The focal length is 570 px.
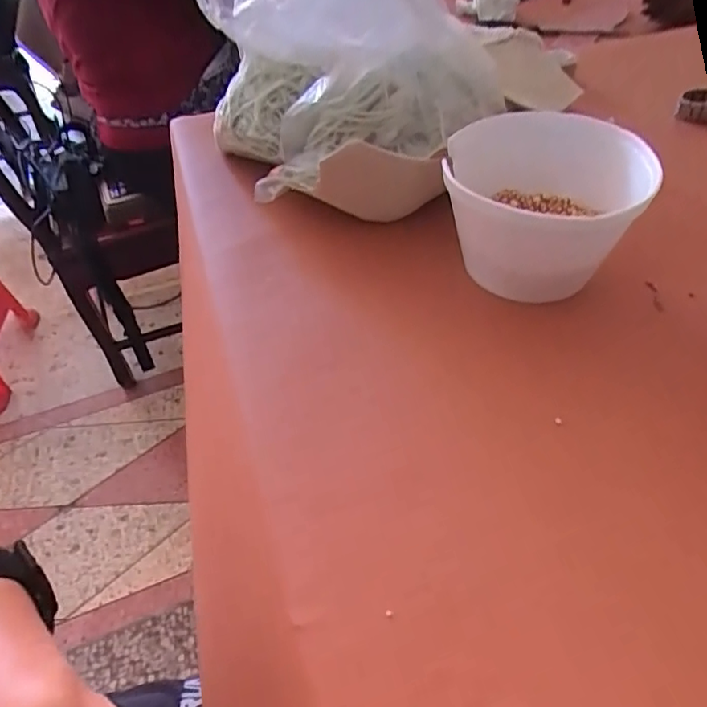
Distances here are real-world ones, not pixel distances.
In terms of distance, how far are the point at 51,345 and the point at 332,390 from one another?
4.075ft

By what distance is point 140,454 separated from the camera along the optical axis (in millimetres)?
1215

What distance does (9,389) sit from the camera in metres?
1.33

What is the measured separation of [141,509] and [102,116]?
2.440 ft

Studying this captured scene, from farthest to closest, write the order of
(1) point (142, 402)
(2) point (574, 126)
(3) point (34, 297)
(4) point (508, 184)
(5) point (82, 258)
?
1. (3) point (34, 297)
2. (1) point (142, 402)
3. (5) point (82, 258)
4. (4) point (508, 184)
5. (2) point (574, 126)

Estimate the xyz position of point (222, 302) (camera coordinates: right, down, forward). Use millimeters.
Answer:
(-95, -37, 408)

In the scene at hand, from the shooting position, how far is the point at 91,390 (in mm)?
1339

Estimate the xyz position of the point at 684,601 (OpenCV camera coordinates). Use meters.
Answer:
(0.160, 0.120, 0.274)

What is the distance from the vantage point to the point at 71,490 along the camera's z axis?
3.840 feet

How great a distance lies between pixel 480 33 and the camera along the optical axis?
49.4 centimetres

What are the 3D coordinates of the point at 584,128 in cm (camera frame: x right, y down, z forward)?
(15.3, -14.9, 37.5)

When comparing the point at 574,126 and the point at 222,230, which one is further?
the point at 222,230

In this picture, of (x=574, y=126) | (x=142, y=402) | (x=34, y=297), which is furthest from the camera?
(x=34, y=297)

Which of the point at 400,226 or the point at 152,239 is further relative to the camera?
the point at 152,239

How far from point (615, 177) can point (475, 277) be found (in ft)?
0.39

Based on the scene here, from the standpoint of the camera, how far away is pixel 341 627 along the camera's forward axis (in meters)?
0.47

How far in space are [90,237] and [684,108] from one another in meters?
0.99

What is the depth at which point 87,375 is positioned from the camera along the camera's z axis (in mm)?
1359

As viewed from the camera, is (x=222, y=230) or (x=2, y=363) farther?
(x=2, y=363)

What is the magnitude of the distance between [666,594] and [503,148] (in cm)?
28.5

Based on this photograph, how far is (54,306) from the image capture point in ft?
4.82

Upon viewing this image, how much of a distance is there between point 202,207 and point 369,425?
8.62 inches

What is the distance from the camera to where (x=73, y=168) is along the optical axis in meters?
1.12
